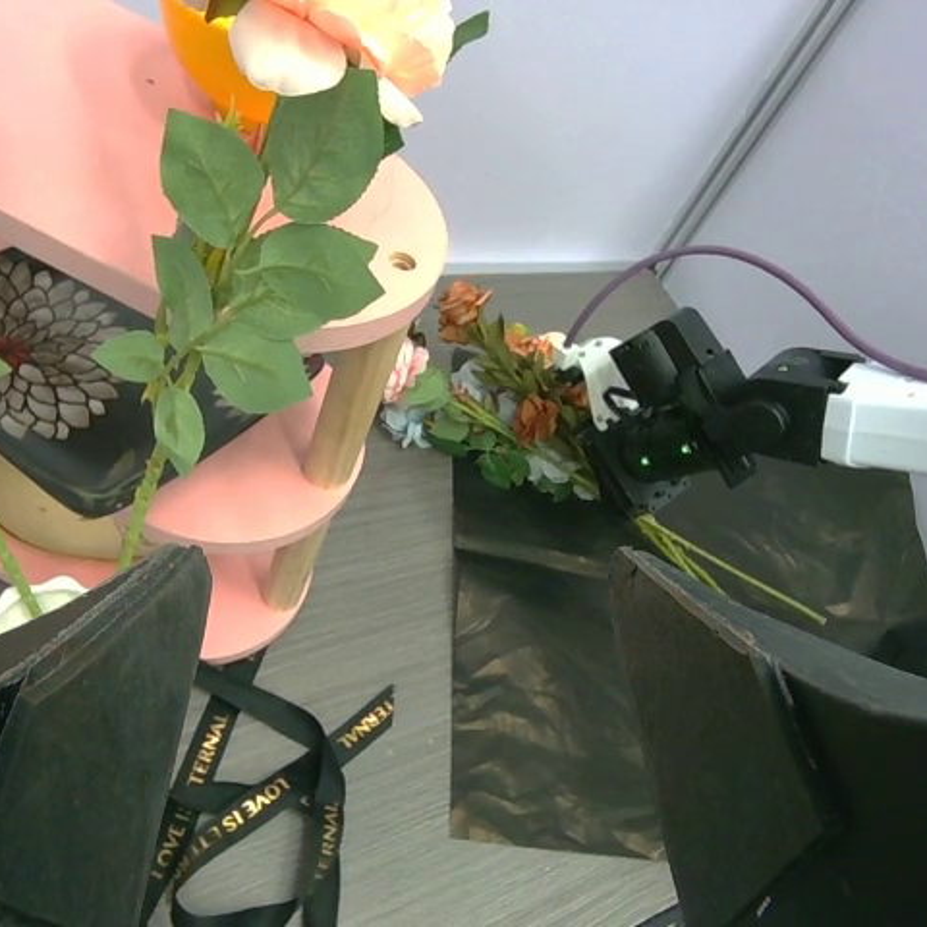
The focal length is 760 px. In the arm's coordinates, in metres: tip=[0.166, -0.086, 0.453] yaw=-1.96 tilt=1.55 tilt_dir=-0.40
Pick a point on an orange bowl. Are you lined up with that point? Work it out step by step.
Orange bowl: at (201, 43)
Going straight down, the gripper lands at: (216, 907)
Offset right in the image ≈ -0.082 m
Offset up in the image ≈ 0.267 m
Image right, in the arm's axes = (cos(yaw), sin(yaw)) = (cos(-1.96), sin(-1.96)) = (-0.379, -0.925)
Image up, in the arm's axes = (-sin(yaw), cos(yaw)) = (0.925, -0.379)
Move = offset right * image right + offset up * image up = -0.082 * (-0.379, -0.925) + 0.267 * (0.925, -0.379) = (0.278, -0.025) m
Target = tip + move = (0.166, -0.086) + (0.278, -0.025) = (0.444, -0.111) m
Distance to move = sqrt(0.278^2 + (-0.025)^2) = 0.279 m
Lined up (within 0.02 m)? 0.279 >= 0.02, so no
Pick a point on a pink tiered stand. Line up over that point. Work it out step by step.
Pink tiered stand: at (29, 105)
Going straight down, the gripper lands at: (216, 907)
Offset right in the image ≈ -0.153 m
Offset up in the image ≈ 0.256 m
Image right, in the arm's axes = (cos(yaw), sin(yaw)) = (cos(-1.96), sin(-1.96)) = (-0.379, -0.925)
Image up, in the arm's axes = (-sin(yaw), cos(yaw)) = (0.925, -0.379)
Move = offset right * image right + offset up * image up = -0.153 * (-0.379, -0.925) + 0.256 * (0.925, -0.379) = (0.295, 0.045) m
Target = tip + move = (0.166, -0.086) + (0.295, 0.045) = (0.461, -0.041) m
Distance to move = sqrt(0.295^2 + 0.045^2) = 0.298 m
Lined up to begin with (within 0.02 m)? 0.298 >= 0.02, so no
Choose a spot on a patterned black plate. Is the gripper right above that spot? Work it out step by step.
Patterned black plate: at (68, 423)
Going straight down, the gripper lands at: (216, 907)
Offset right in the image ≈ -0.130 m
Offset up in the image ≈ 0.204 m
Image right, in the arm's axes = (cos(yaw), sin(yaw)) = (cos(-1.96), sin(-1.96)) = (-0.379, -0.925)
Image up, in the arm's axes = (-sin(yaw), cos(yaw)) = (0.925, -0.379)
Move = offset right * image right + offset up * image up = -0.130 * (-0.379, -0.925) + 0.204 * (0.925, -0.379) = (0.238, 0.043) m
Target = tip + move = (0.166, -0.086) + (0.238, 0.043) = (0.404, -0.043) m
Distance to move = sqrt(0.238^2 + 0.043^2) = 0.242 m
Lined up (within 0.02 m)? 0.242 >= 0.02, so no
